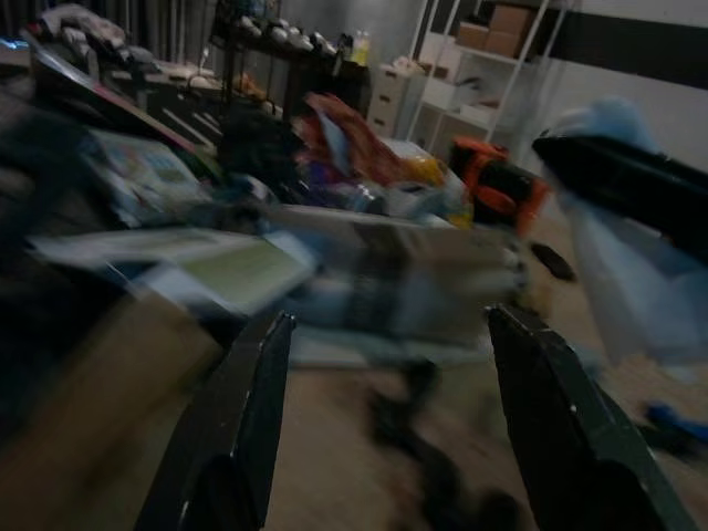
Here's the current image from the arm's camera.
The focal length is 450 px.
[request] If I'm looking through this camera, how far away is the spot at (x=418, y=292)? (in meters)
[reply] Somewhere near 0.312 meters.
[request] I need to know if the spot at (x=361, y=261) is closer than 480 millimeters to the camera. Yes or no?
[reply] yes
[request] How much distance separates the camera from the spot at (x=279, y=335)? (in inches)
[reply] Maybe 3.7 inches.
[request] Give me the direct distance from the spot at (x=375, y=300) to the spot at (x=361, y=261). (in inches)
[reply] About 1.2 inches apart.
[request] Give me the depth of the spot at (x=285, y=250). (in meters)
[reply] It's about 0.312 meters away.
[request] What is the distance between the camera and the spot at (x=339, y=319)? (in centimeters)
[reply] Approximately 30.7 centimeters.
